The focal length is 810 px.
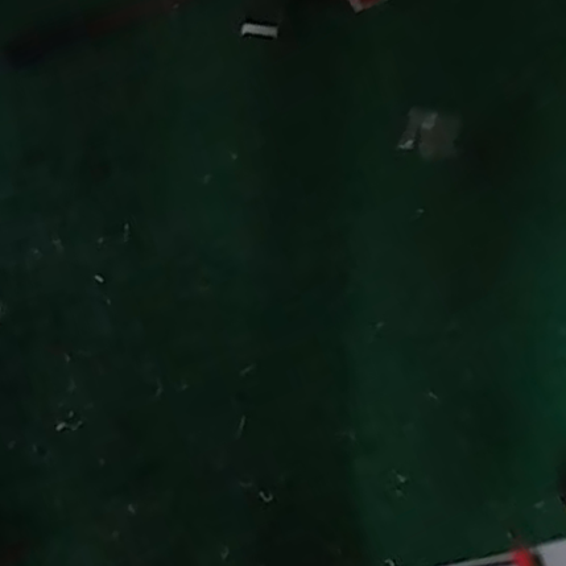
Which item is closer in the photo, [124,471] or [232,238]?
[124,471]

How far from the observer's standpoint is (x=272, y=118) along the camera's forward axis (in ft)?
2.433

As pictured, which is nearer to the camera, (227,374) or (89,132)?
(227,374)

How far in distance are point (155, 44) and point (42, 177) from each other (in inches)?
6.82

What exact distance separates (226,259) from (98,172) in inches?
5.79

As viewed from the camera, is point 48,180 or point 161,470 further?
point 48,180

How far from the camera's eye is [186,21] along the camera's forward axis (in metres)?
0.788

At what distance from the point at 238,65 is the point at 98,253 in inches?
9.16

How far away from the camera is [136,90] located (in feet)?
2.491

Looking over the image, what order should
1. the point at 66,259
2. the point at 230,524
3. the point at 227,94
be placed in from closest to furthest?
the point at 230,524
the point at 66,259
the point at 227,94

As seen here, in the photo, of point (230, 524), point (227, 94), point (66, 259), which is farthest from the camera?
point (227, 94)

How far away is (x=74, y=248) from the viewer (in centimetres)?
69.5

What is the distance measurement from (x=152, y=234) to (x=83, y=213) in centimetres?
6.6

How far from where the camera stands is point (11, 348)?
2.136 feet

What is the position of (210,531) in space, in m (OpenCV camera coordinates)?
(-0.057, 0.192, 0.622)

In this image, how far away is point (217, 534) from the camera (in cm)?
62.1

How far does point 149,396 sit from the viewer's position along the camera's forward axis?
0.650 m

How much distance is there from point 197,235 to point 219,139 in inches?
3.77

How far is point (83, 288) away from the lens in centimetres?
68.1

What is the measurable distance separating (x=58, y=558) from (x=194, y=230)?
295mm

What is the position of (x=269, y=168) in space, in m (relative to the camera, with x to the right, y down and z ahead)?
(-0.013, -0.103, 0.729)

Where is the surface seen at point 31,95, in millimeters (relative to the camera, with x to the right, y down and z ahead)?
(-238, -177, 744)

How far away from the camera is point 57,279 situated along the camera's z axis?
2.238ft
